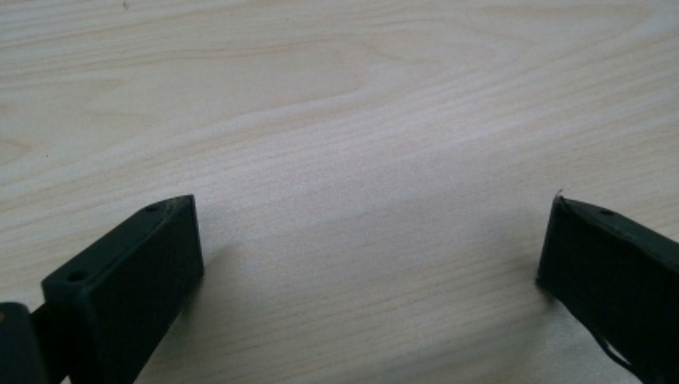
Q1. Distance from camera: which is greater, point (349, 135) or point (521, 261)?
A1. point (349, 135)

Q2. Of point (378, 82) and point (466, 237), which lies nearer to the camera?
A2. point (466, 237)

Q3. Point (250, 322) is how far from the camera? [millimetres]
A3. 94

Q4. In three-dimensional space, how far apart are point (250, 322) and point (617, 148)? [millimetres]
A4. 129

